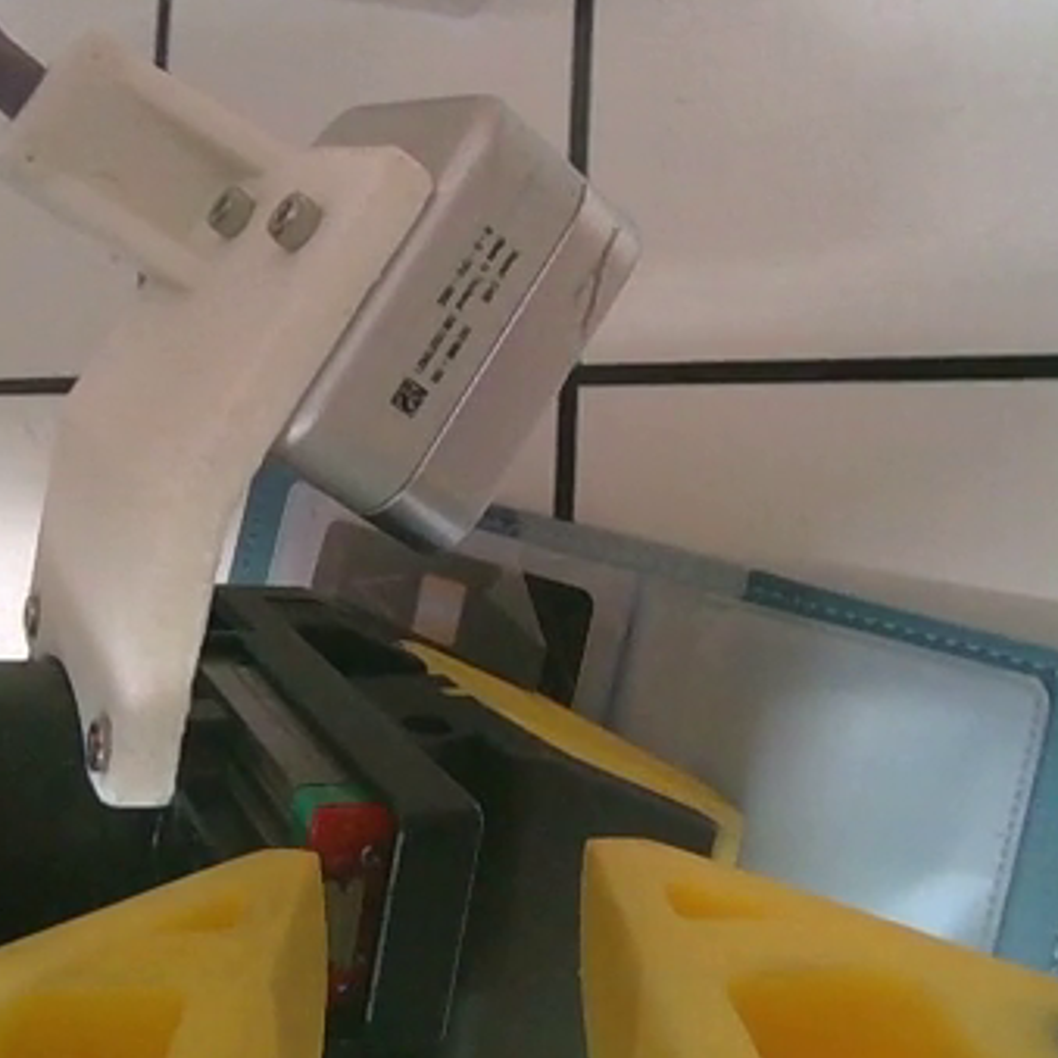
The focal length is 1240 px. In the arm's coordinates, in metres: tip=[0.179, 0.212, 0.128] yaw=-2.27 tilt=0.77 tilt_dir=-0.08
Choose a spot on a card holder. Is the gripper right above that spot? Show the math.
Card holder: at (894, 744)
Where the gripper would land: (809, 762)
Offset right in the image ≈ 0.012 m
Offset up in the image ≈ 0.003 m
Image right, in the arm's axes = (cos(yaw), sin(yaw)) = (cos(-2.27), sin(-2.27)) = (-0.644, -0.765)
Image up, in the arm's axes = (-sin(yaw), cos(yaw)) = (0.765, -0.644)
Move = offset right × image right + offset up × image up = 0.012 × (-0.644, -0.765) + 0.003 × (0.765, -0.644) = (-0.005, -0.011) m
Goal = tip + move = (0.179, 0.212) + (-0.005, -0.011) = (0.174, 0.201) m
Length of the move = √((-0.005)² + (-0.011)²) = 0.012 m
Lined up (within 0.02 m)? 0.012 < 0.02, so yes
